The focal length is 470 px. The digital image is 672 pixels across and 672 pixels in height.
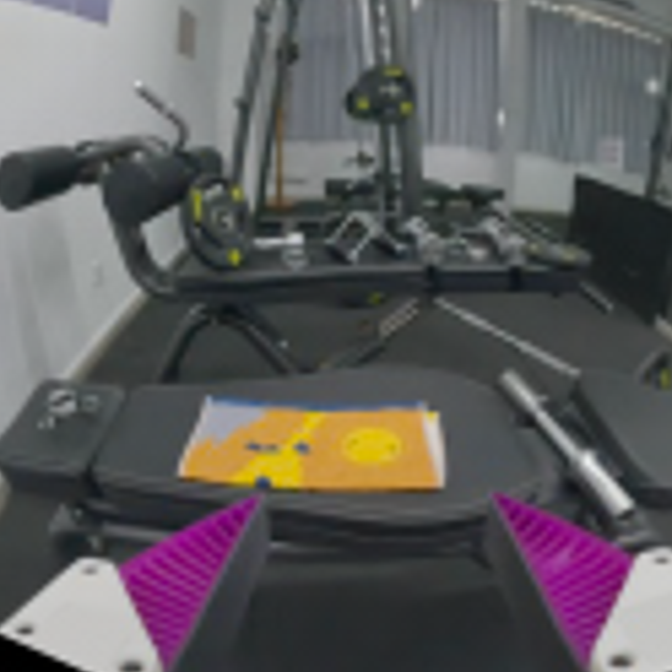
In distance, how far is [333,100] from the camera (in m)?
4.560

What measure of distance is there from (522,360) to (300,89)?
151.77 inches

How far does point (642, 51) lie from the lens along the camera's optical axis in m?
4.148

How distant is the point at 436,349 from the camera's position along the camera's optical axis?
215.4 cm

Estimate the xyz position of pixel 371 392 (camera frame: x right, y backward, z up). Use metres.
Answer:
(0.059, -0.804, -0.097)

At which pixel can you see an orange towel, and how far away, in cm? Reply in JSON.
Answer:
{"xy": [333, 441], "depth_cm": 68.9}

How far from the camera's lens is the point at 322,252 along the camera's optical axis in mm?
1334

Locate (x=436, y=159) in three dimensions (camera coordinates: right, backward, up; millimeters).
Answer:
(1092, -4958, 1967)

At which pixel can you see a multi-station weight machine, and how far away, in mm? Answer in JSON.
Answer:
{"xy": [382, 94], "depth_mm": 2207}

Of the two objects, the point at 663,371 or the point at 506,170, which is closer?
the point at 663,371

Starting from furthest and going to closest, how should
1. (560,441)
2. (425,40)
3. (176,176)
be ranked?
(425,40)
(176,176)
(560,441)

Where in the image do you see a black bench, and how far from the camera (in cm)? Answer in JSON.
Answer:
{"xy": [533, 284], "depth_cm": 123.7}

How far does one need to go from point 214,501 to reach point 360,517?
0.193 metres

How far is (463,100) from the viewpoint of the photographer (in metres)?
4.624

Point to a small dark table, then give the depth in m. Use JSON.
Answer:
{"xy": [132, 452], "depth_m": 0.664}

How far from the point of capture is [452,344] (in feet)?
7.182

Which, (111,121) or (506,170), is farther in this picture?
(506,170)

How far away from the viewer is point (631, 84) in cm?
436.4

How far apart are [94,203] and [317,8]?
365.9 cm

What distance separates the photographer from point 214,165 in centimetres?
133.8

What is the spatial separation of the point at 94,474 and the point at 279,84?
3739 mm
